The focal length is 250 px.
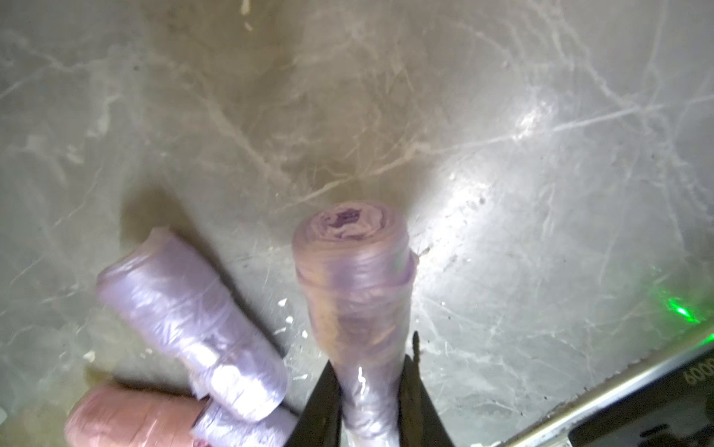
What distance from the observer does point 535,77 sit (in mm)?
86

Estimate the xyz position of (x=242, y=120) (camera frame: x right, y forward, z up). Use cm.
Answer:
(-5.1, 10.4, 4.0)

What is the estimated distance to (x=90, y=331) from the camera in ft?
0.598

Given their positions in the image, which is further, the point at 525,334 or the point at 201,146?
the point at 525,334

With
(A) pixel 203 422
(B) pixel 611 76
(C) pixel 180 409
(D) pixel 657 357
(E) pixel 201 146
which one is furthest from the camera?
(C) pixel 180 409

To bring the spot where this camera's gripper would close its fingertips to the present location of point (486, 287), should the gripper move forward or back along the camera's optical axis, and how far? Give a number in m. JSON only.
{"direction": "forward", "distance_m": 0.031}

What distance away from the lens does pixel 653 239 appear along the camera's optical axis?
0.107m

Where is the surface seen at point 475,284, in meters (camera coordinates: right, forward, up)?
(0.055, 0.126, -0.028)

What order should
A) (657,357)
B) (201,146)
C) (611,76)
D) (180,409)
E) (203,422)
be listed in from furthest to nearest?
(180,409) → (203,422) → (657,357) → (201,146) → (611,76)

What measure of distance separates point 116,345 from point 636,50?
1.058ft

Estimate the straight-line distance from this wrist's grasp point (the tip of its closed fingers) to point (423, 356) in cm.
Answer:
7.2

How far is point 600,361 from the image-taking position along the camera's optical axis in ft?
0.462

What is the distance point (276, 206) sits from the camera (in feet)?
0.393

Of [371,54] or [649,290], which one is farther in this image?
[649,290]

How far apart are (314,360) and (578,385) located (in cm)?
16.4

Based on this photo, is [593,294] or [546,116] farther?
[593,294]

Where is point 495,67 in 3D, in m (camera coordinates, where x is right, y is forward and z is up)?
(0.045, 0.086, 0.051)

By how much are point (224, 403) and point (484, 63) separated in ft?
0.624

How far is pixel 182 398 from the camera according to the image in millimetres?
193

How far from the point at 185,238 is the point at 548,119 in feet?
0.575

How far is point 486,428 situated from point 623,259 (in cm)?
14.1

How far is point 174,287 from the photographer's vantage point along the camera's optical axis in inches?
4.50

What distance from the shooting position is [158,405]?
188 mm

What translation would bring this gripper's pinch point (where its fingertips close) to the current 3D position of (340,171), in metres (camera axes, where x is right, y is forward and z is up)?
(-0.011, 0.013, 0.072)

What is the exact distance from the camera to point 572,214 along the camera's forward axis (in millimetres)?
106

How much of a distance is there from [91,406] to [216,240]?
0.180m

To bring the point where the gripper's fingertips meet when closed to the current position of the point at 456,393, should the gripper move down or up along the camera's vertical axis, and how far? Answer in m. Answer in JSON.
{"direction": "down", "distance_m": 0.053}
